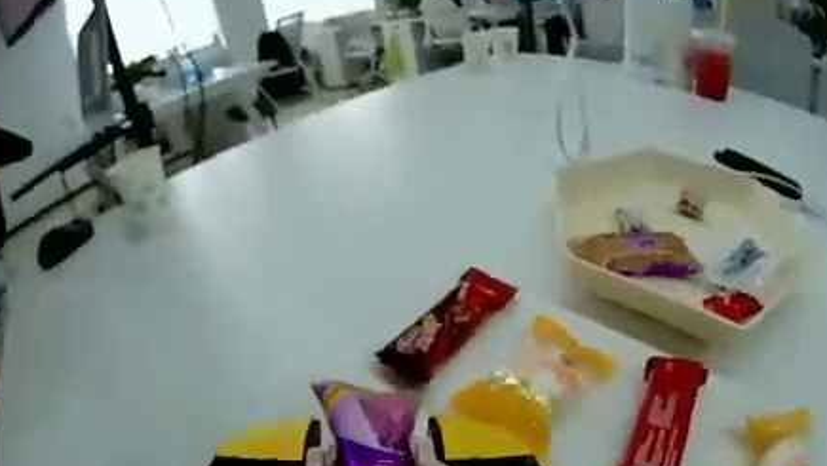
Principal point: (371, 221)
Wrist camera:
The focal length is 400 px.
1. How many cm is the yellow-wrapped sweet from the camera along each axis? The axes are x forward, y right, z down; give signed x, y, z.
16.5, 7.1, 6.7
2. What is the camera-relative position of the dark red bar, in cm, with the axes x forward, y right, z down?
21.5, 3.8, 5.0
